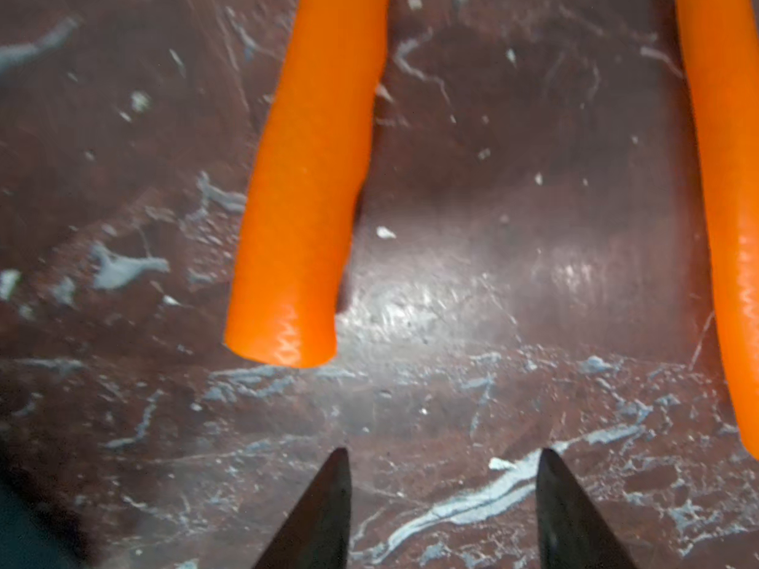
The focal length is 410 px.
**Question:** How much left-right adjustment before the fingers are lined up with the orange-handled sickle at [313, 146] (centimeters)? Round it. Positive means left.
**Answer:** +3

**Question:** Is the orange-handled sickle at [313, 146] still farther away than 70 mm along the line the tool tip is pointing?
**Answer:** No.

